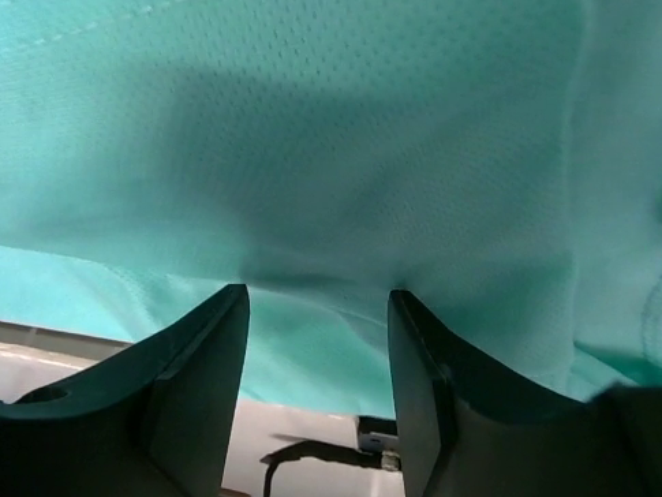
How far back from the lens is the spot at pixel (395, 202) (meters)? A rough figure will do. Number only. 0.11
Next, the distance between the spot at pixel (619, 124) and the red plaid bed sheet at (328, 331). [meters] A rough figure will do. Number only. not visible
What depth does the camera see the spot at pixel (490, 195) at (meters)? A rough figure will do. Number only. 0.11
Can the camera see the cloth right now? yep
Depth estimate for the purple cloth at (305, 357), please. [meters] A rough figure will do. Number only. not in view
